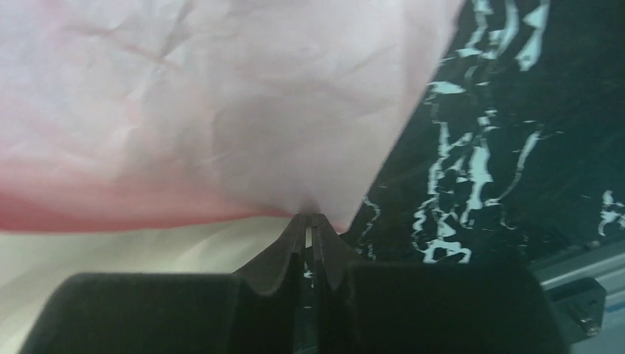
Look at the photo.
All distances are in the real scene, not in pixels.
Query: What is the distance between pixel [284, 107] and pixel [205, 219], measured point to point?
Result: approx. 63 mm
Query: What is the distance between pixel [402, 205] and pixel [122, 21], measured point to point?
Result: approx. 133 mm
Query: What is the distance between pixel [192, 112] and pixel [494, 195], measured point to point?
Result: approx. 146 mm
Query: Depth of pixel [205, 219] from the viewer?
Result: approx. 142 mm
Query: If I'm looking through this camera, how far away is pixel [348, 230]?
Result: approx. 161 mm
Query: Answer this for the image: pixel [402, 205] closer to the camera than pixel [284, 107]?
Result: no
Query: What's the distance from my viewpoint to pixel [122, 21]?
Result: approx. 97 mm
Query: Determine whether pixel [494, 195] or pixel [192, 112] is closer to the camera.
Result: pixel [192, 112]
